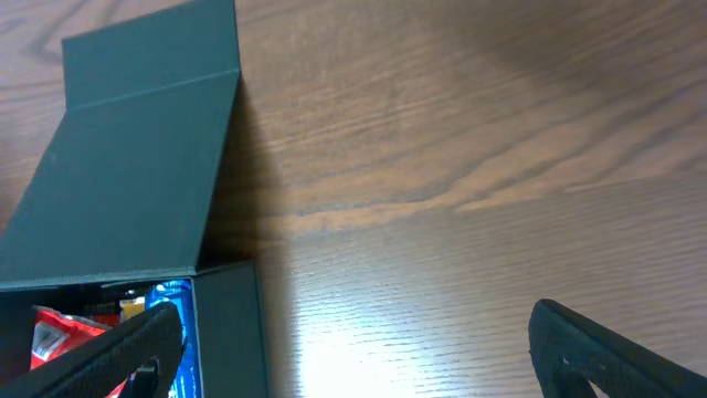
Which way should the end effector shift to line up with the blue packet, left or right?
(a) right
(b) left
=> b
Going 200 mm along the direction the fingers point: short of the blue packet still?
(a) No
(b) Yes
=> a
